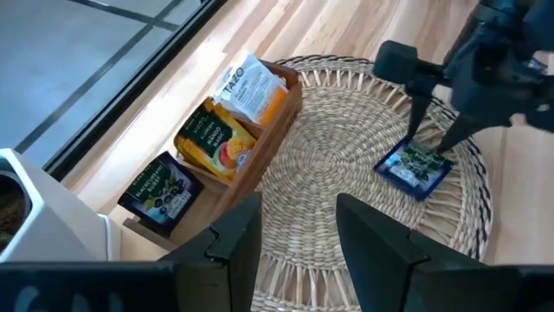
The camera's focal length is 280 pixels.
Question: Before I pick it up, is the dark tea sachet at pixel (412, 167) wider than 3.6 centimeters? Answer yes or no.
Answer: yes

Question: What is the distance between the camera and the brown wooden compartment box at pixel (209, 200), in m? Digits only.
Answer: 0.308

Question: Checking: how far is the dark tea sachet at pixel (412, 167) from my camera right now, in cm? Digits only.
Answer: 31.7

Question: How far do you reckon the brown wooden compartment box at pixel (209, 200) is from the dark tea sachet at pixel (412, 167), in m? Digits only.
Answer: 0.231

